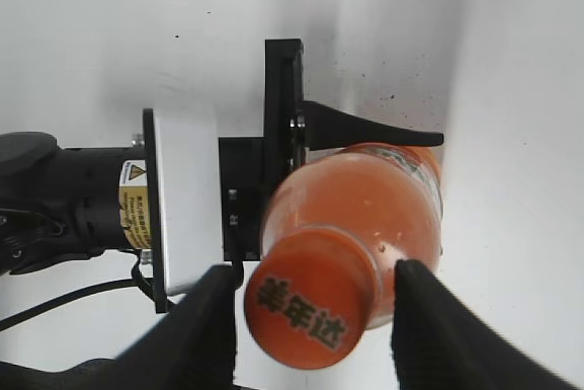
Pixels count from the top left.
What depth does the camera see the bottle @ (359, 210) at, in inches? 5.1 inches
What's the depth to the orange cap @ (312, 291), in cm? 10.4 centimeters
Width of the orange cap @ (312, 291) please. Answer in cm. 2.6 centimeters
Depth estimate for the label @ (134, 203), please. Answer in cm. 22.7 centimeters
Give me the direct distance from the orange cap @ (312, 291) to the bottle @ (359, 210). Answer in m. 0.032 meters
